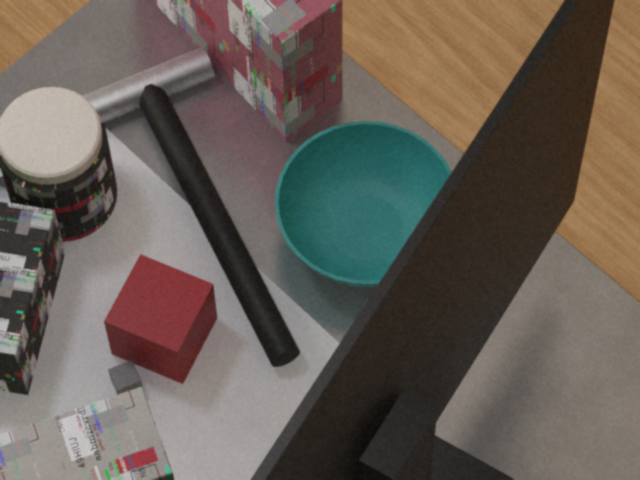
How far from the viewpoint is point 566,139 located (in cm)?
149.9

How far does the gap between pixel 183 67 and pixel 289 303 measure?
8.69 inches

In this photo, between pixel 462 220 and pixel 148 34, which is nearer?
pixel 462 220

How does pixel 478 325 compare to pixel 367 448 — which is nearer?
pixel 367 448

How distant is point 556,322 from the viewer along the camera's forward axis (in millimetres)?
1723

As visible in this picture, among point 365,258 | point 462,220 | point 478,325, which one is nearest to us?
point 462,220

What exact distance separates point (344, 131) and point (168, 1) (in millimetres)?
198

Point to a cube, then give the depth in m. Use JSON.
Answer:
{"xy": [161, 318], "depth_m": 1.660}

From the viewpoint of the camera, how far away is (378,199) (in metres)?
1.769

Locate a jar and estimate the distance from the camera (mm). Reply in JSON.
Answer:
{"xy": [58, 159], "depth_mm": 1667}

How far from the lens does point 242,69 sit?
1.775m

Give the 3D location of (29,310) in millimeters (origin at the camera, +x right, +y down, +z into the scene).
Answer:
(-218, 53, 1655)

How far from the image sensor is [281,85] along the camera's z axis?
1720 millimetres

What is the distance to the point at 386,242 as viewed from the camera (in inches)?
68.96

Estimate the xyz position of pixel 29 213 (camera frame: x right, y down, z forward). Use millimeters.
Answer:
(-222, -20, 1684)

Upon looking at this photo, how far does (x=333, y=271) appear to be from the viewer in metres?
1.726

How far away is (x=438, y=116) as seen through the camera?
2507mm

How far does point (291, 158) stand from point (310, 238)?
0.066 meters

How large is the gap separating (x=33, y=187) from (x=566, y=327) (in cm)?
42.7
